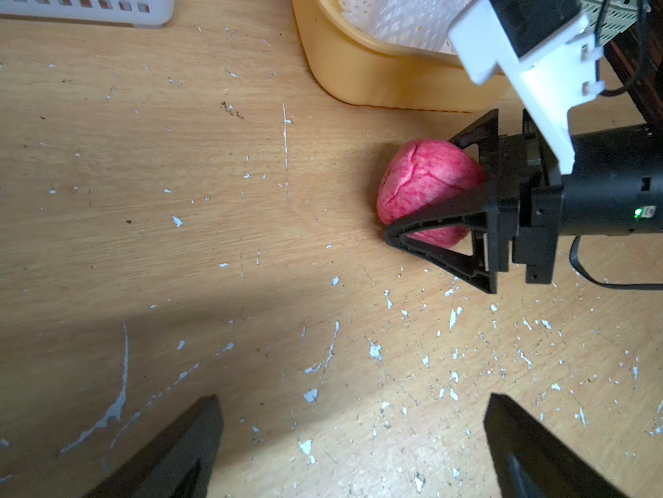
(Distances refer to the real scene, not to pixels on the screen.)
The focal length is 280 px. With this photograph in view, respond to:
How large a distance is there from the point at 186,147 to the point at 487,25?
7.29 inches

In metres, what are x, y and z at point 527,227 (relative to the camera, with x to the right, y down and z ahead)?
(0.106, -0.011, 0.144)

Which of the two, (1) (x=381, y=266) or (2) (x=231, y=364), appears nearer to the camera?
(2) (x=231, y=364)

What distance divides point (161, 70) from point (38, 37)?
0.07 m

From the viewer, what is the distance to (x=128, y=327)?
0.510 ft

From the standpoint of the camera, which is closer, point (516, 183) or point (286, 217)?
point (516, 183)

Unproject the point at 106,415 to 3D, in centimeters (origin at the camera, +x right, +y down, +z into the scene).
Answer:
(-10.9, 7.6, 14.2)

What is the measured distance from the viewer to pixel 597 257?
300 mm

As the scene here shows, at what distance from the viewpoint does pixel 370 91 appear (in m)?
0.24

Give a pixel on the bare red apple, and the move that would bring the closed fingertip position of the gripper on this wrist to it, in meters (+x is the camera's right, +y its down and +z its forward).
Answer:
(423, 180), offset (0.054, -0.092, 0.082)

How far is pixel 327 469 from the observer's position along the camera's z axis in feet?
0.53

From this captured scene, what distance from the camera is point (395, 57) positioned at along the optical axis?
0.21 meters

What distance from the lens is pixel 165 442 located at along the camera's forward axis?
0.243 ft

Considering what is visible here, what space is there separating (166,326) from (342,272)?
0.363ft

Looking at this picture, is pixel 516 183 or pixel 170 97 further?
pixel 170 97

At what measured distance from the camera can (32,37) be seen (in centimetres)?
19.1

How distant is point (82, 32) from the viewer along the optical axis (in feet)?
0.66

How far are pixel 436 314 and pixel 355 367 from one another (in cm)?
7.8
